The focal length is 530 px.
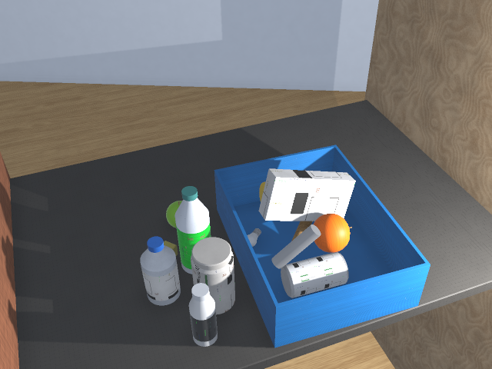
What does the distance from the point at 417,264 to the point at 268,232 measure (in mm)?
341

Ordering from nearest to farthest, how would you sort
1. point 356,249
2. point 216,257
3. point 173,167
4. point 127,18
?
point 216,257 < point 356,249 < point 173,167 < point 127,18

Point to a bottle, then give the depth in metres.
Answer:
(191, 224), 1.027 metres

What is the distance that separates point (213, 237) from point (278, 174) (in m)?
0.18

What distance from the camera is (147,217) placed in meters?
1.26

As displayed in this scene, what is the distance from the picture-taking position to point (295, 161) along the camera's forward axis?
1250 millimetres

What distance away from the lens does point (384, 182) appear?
1.34 meters

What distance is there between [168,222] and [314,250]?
334mm

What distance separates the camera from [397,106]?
4.933 ft

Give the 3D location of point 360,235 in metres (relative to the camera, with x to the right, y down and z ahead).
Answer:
(0.256, 0.115, 1.194)

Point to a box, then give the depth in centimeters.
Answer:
(304, 194), 106.8 centimeters

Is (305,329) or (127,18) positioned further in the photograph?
(127,18)

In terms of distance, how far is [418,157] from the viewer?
142.1 centimetres

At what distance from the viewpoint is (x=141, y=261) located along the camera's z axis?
1.01 m

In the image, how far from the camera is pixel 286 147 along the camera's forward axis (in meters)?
1.46

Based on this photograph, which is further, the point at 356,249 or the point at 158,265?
the point at 356,249

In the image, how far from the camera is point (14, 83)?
360.2cm

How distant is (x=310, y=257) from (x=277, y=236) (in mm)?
95

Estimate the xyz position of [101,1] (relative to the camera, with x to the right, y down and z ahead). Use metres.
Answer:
(-0.875, -1.103, 3.213)
